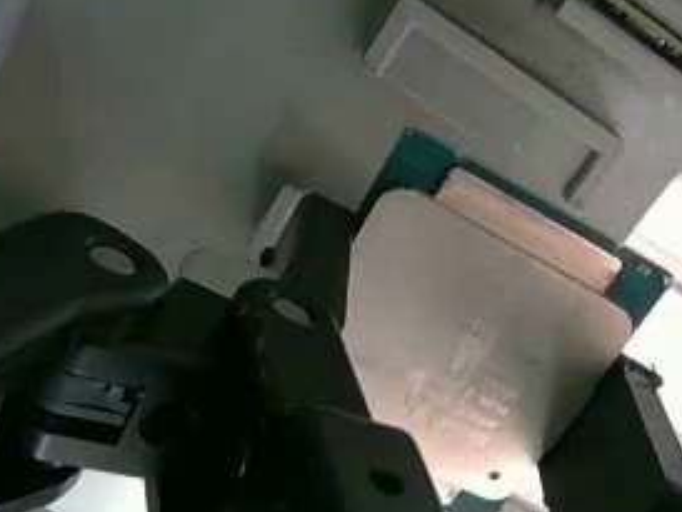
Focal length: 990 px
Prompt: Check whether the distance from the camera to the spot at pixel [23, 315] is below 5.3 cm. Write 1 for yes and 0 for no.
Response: 0

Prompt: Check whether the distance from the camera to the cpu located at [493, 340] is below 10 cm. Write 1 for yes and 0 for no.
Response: 0

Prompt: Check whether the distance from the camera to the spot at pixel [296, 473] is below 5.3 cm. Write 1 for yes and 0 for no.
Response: 0

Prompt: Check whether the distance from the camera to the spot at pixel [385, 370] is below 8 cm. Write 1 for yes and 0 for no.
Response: 0

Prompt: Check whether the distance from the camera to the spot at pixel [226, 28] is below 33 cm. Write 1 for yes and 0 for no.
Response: 1

